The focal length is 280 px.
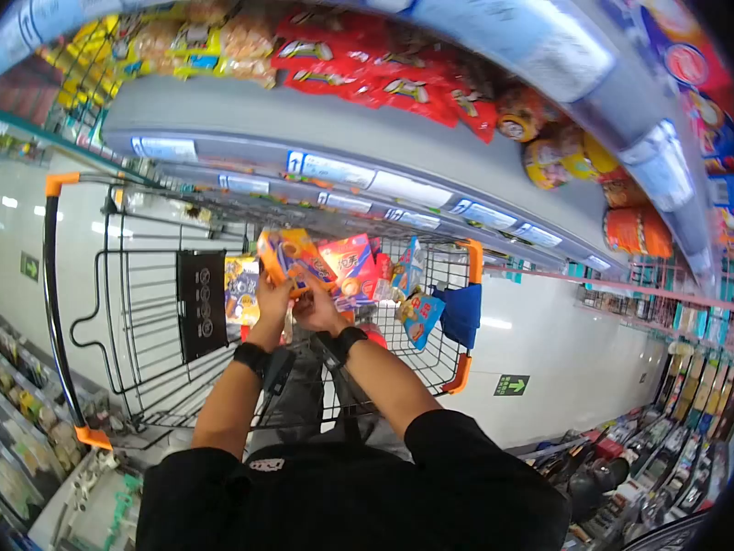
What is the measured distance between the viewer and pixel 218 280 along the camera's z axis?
1.960ft

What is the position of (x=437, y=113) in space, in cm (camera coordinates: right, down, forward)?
(8.4, -18.4, 27.9)

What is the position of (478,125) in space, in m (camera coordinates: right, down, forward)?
(0.137, -0.180, 0.289)

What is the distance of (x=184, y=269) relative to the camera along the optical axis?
1.584 ft

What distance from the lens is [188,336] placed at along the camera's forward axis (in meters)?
0.495

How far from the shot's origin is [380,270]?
0.648 m

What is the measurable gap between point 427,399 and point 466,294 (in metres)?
0.245

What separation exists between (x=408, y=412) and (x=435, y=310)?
304 mm

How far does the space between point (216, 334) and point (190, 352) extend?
0.093 m

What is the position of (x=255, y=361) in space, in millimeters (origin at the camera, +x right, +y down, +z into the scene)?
(-163, 128, 381)

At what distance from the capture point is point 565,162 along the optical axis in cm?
25.5

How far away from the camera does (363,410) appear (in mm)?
602

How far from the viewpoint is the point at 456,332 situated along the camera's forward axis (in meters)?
0.568

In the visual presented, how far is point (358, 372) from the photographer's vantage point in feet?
1.430

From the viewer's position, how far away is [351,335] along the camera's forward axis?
1.559 ft

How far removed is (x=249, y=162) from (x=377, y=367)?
13.68 inches
